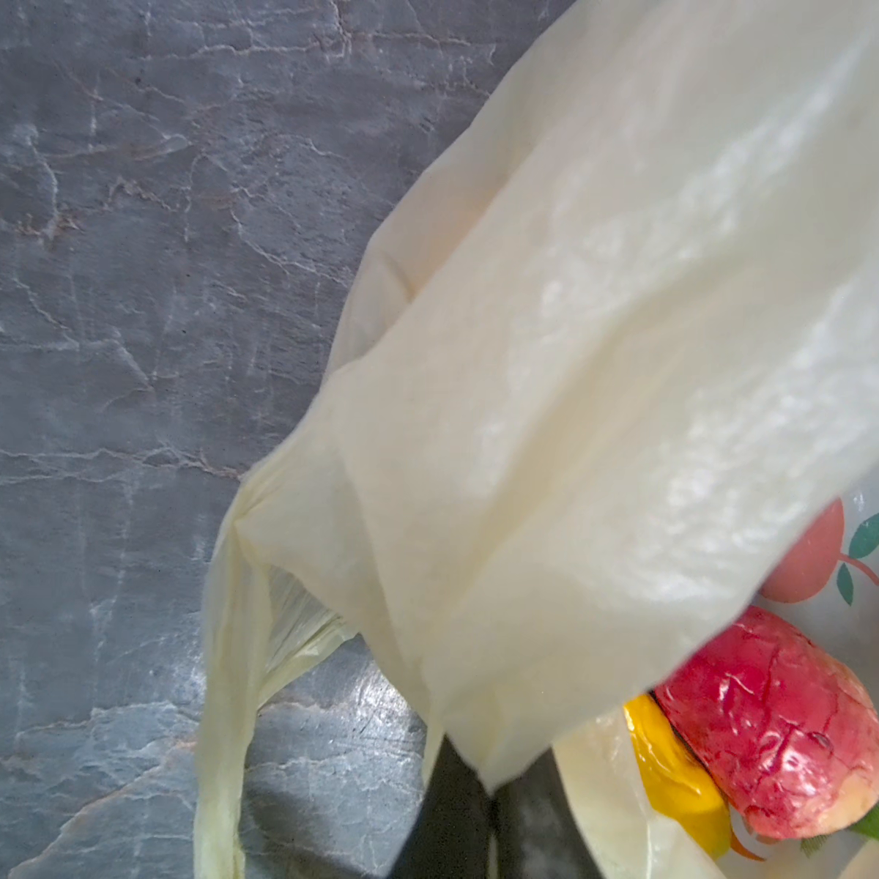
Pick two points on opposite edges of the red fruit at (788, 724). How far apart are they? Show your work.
Real size ≈ 4.6 cm
Opposite edges: (714, 780), (855, 675)
Size in pixels = √((855 - 714)² + (780 - 675)²) = 176 px
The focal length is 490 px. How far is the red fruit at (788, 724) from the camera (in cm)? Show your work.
Depth = focal length × real size / size in pixels = 490 × 4.6 / 176 = 12.8 cm
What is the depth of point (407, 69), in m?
0.146
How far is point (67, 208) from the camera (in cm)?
12.6
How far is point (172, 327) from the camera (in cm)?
13.1
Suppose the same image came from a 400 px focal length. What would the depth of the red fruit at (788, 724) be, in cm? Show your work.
Depth = focal length × real size / size in pixels = 400 × 4.6 / 176 = 10.5 cm
